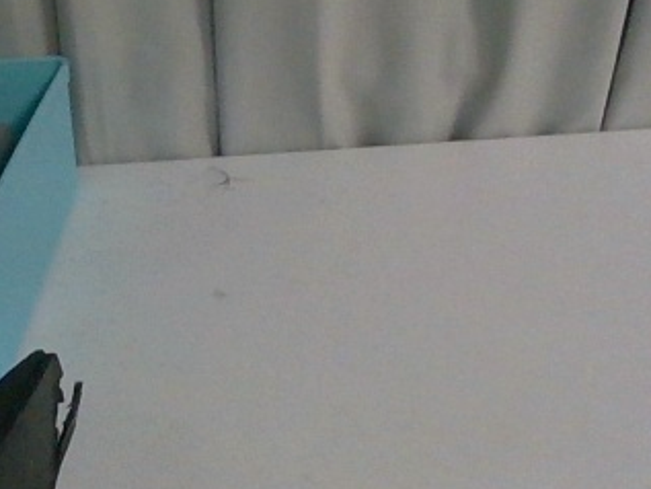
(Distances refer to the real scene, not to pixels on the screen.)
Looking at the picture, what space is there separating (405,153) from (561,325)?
0.221 m

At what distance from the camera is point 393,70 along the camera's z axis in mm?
645

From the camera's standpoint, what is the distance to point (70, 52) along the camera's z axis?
0.590m

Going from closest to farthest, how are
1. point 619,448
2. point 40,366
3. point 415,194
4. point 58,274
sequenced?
point 40,366 → point 619,448 → point 58,274 → point 415,194

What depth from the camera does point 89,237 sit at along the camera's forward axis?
1.904ft

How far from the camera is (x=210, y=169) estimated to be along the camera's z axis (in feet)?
2.155

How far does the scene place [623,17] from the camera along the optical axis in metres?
0.631

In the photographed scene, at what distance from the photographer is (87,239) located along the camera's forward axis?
1.897 ft

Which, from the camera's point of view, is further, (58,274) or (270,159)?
(270,159)

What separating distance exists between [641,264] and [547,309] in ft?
0.284

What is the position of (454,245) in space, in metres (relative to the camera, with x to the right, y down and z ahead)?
(0.089, 0.000, 0.574)

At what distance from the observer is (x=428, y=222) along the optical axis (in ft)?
1.950

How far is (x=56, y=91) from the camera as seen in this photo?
0.554 m

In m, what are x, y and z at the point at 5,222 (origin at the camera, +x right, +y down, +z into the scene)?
(-0.178, -0.012, 0.447)

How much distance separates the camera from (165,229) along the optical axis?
587mm

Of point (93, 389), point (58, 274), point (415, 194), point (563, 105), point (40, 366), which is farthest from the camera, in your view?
point (563, 105)

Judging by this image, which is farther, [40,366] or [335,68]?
[335,68]

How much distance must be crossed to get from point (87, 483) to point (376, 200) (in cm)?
30.2

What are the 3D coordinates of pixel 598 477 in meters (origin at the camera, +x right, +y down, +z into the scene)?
(0.134, 0.114, 0.418)

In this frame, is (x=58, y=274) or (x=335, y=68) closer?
(x=58, y=274)

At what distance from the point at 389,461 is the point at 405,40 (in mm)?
336

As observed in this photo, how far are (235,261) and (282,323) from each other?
0.231 ft

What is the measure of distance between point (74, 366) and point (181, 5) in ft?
0.886
